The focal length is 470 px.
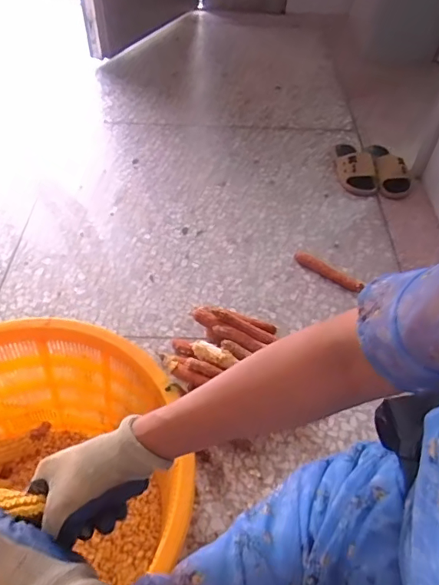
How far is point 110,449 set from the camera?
393mm

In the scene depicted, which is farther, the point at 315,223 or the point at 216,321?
the point at 315,223

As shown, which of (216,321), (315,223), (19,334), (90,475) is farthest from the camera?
(315,223)

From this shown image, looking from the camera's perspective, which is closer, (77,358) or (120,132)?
(77,358)

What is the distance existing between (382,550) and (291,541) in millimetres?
80

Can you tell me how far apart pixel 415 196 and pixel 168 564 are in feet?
4.46

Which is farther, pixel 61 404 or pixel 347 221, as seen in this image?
pixel 347 221

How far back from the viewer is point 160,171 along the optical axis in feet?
5.20

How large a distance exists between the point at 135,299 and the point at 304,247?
50.9cm

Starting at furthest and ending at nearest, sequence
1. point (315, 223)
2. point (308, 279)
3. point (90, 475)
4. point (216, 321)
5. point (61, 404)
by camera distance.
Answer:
point (315, 223) → point (308, 279) → point (216, 321) → point (61, 404) → point (90, 475)

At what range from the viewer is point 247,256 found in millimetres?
1318

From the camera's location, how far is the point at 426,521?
0.28 meters

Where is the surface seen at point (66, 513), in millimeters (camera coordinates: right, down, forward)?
(-127, 183, 387)

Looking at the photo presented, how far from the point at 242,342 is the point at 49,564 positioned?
69.3 cm

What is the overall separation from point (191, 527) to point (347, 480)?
49.3 cm

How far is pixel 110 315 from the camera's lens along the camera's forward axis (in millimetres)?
1163

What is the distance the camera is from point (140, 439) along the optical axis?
39.6 centimetres

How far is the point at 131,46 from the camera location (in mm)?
2150

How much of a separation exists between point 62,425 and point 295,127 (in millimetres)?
1407

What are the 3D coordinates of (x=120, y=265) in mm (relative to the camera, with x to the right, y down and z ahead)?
(-271, -74, 1274)

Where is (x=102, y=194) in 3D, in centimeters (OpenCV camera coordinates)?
(-36.7, -30.7, 146.5)

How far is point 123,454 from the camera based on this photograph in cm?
39.3

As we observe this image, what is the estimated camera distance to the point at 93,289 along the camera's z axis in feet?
3.98
